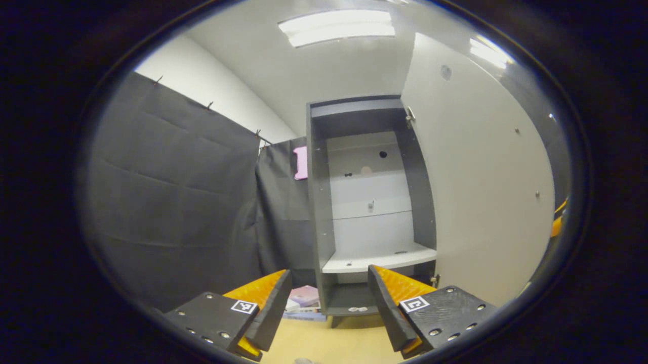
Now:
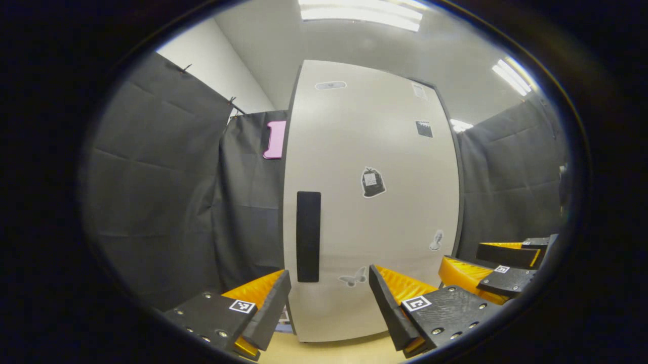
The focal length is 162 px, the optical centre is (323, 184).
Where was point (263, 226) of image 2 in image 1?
[301, 235]
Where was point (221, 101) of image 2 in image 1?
[249, 134]
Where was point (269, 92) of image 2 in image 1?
[289, 122]
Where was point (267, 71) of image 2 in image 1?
[281, 102]
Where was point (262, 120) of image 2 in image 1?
[288, 147]
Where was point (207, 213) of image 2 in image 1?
[251, 228]
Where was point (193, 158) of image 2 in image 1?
[234, 184]
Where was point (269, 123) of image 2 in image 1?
[294, 150]
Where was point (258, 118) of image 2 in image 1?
[284, 146]
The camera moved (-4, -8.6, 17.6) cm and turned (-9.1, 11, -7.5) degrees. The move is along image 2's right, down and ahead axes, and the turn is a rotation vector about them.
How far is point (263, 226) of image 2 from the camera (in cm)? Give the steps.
Match in image 1: (301, 235)
Lens distortion: too large to triangulate
Depth ≈ 87.0 cm
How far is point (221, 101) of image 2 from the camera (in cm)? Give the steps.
Match in image 1: (249, 134)
Lens distortion: too large to triangulate
Depth ≈ 99.3 cm
